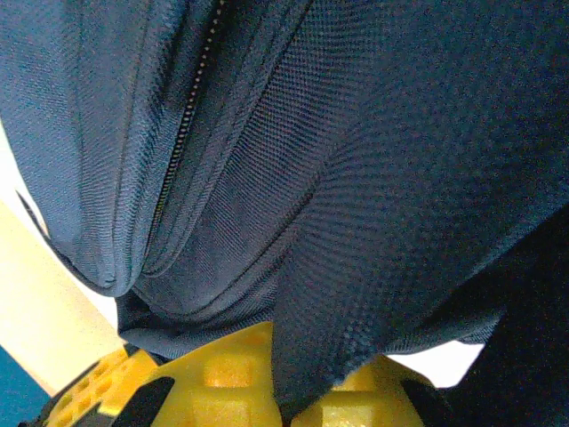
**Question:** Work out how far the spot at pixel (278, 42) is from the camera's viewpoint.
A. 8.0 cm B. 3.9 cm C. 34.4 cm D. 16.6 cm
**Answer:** A.

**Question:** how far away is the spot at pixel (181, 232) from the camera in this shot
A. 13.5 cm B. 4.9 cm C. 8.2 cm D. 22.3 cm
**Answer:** A.

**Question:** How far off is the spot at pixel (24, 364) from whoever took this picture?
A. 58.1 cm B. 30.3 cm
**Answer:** A.

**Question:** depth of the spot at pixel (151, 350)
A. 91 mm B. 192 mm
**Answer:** B.

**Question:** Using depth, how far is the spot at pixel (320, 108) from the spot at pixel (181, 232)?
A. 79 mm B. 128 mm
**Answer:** A.

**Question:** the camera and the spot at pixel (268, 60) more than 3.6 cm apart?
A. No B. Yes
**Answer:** B.

